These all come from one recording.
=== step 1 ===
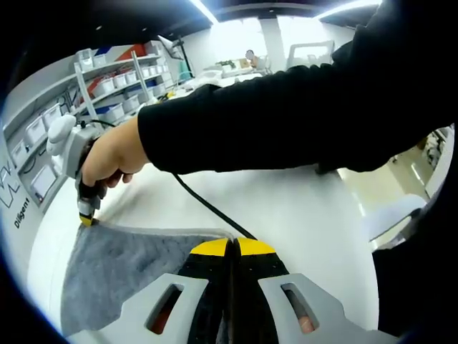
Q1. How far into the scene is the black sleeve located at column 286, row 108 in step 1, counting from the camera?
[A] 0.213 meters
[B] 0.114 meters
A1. [B] 0.114 meters

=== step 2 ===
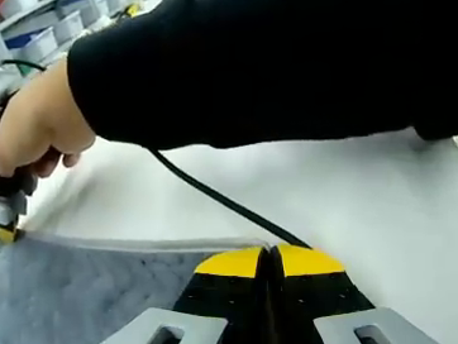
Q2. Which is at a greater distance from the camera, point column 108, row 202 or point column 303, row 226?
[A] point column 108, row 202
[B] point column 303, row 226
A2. [A] point column 108, row 202

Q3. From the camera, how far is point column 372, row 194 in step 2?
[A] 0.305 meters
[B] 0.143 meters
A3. [B] 0.143 meters

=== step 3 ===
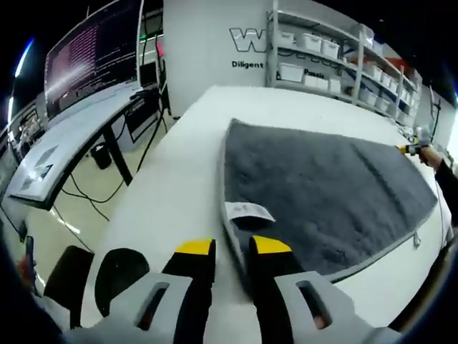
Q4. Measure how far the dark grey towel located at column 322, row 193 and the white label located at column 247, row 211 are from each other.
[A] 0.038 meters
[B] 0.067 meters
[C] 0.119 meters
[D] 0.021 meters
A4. [C] 0.119 meters

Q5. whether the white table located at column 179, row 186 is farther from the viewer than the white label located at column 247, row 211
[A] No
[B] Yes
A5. [B] Yes

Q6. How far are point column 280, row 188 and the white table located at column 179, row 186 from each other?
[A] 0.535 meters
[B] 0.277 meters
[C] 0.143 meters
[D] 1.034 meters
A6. [C] 0.143 meters

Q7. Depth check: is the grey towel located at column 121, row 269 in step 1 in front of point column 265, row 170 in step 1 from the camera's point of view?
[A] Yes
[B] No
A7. [A] Yes

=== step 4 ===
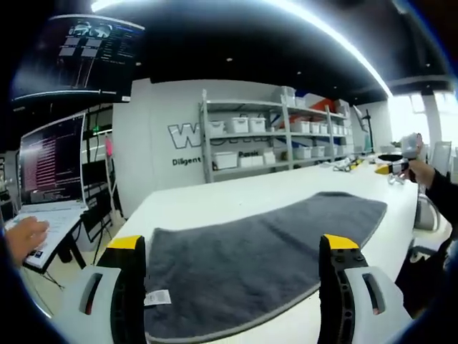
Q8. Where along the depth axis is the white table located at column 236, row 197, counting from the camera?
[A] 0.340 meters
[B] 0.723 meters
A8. [B] 0.723 meters

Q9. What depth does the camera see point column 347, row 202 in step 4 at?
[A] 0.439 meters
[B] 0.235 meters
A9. [A] 0.439 meters

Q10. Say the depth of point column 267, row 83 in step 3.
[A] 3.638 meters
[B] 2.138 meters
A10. [B] 2.138 meters

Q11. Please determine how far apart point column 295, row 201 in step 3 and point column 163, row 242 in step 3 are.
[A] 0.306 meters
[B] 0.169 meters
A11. [B] 0.169 meters

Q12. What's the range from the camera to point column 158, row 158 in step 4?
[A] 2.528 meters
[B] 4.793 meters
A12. [A] 2.528 meters

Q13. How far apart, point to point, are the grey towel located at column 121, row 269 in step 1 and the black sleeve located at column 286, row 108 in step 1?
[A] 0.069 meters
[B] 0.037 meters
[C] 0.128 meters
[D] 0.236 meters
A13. [D] 0.236 meters

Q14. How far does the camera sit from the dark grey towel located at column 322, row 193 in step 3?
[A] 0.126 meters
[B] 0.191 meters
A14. [B] 0.191 meters

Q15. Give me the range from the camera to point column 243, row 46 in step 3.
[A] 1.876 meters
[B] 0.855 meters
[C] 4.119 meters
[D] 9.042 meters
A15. [A] 1.876 meters

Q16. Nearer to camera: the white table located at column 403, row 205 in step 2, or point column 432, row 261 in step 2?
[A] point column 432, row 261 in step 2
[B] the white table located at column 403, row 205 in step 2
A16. [A] point column 432, row 261 in step 2

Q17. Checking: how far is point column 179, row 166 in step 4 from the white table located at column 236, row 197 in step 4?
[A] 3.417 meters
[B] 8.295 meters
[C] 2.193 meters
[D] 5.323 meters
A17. [C] 2.193 meters

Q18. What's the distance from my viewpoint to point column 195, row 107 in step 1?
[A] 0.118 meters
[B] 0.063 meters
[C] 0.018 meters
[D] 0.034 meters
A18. [A] 0.118 meters

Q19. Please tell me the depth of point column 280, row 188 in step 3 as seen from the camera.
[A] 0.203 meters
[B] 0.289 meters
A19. [A] 0.203 meters

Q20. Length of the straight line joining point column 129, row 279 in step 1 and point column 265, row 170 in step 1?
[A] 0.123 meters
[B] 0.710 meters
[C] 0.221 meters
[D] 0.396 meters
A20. [C] 0.221 meters

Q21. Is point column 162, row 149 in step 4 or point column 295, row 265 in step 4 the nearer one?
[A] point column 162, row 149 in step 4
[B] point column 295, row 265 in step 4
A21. [B] point column 295, row 265 in step 4

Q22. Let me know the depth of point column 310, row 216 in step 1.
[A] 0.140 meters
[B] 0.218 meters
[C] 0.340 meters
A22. [A] 0.140 meters

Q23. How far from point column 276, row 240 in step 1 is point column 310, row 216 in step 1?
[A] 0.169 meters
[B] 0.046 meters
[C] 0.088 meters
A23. [B] 0.046 meters

